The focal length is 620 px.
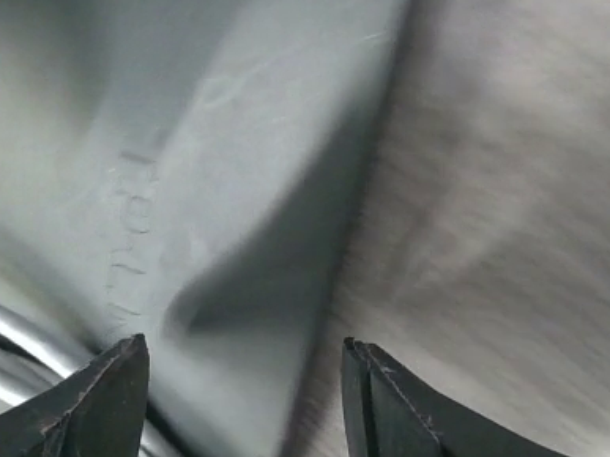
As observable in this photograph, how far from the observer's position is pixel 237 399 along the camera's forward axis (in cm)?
15.8

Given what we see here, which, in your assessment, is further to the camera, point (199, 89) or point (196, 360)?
point (196, 360)

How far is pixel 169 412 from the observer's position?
16.6 cm

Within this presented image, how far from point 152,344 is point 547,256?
3.95 inches

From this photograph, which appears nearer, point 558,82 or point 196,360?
point 558,82

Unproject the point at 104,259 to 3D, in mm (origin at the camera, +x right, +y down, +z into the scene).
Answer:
(-53, 8, 158)

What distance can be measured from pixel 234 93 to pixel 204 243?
0.119 ft

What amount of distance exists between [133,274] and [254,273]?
3.5cm

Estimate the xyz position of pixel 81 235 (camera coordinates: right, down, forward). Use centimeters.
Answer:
(-5.9, 0.2, 15.8)

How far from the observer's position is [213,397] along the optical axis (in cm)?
16.0

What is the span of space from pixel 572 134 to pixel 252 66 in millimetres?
67

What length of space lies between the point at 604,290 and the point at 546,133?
0.037 metres

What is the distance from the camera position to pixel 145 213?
15.0cm

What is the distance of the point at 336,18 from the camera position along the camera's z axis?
0.123 meters

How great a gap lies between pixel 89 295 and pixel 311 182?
7.3cm

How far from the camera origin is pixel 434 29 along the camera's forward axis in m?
0.139

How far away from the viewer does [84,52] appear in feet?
0.460

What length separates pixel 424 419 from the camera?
93 mm

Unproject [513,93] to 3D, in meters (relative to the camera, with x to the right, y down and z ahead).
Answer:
(0.043, -0.028, 0.136)

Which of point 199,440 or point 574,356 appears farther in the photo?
point 199,440

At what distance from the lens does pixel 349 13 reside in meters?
0.122
